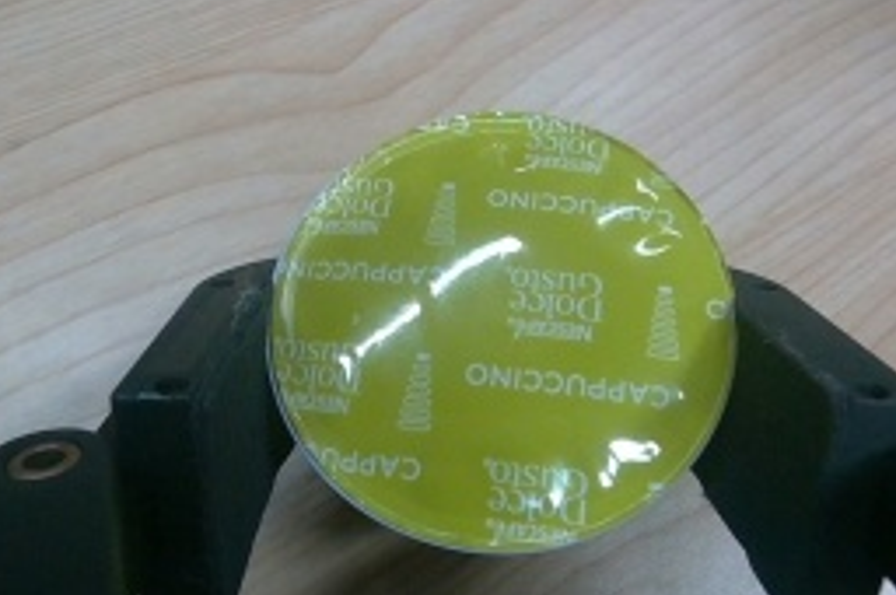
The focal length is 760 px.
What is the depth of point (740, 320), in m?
0.086
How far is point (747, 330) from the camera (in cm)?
8.4
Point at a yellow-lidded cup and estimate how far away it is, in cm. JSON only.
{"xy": [502, 323], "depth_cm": 8.1}
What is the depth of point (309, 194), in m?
0.149
